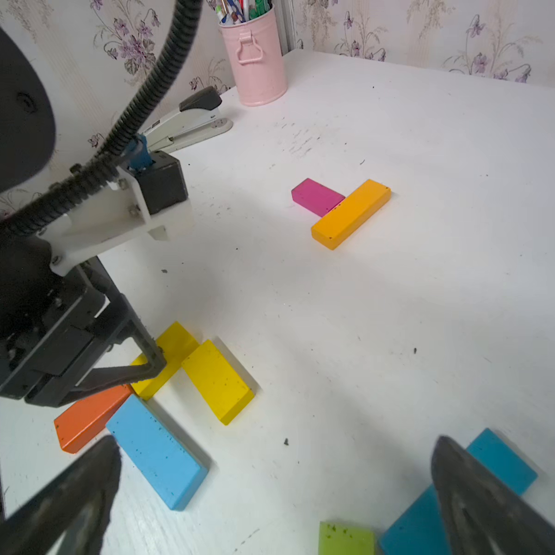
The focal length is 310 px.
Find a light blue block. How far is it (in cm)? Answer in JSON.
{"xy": [172, 471], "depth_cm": 21.1}
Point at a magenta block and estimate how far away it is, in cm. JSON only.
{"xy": [311, 193], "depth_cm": 35.5}
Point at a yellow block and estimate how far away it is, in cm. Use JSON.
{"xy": [369, 197], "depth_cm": 32.9}
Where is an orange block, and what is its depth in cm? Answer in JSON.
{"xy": [86, 417], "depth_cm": 24.9}
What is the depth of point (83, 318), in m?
0.166
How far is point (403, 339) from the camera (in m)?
0.244
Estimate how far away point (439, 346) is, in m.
0.235
